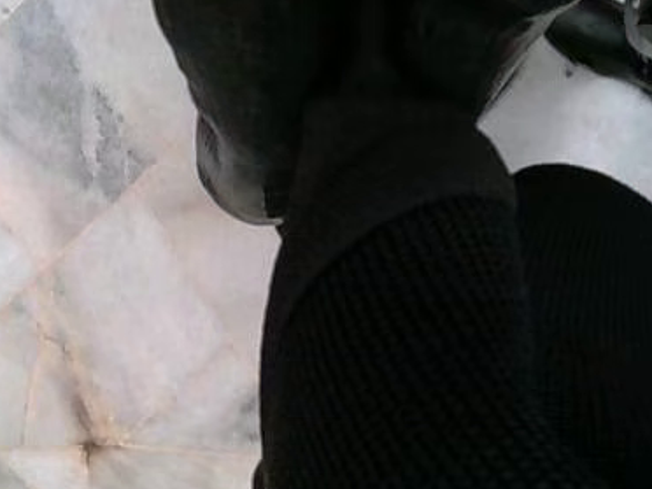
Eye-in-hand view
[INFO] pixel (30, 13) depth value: 791mm
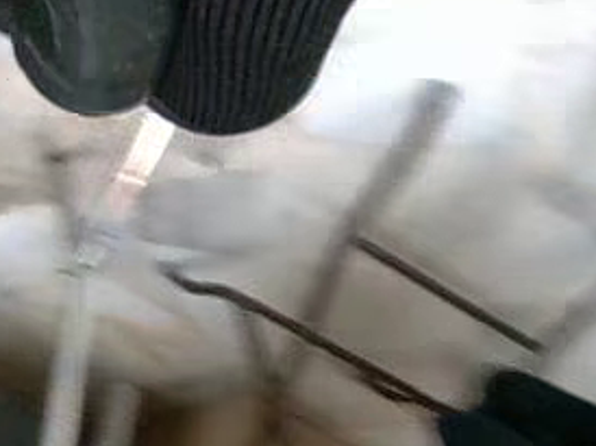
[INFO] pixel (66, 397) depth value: 864mm
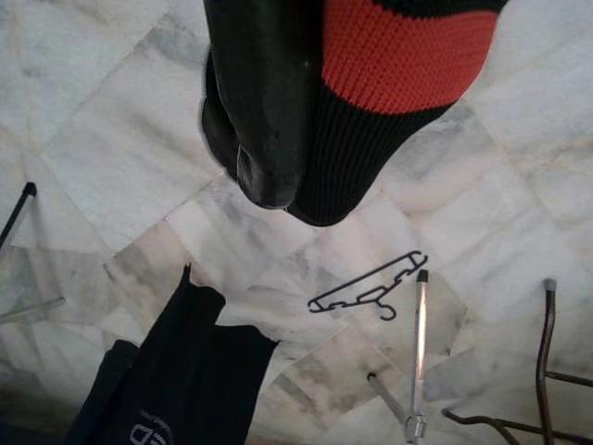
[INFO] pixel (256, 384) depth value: 914mm
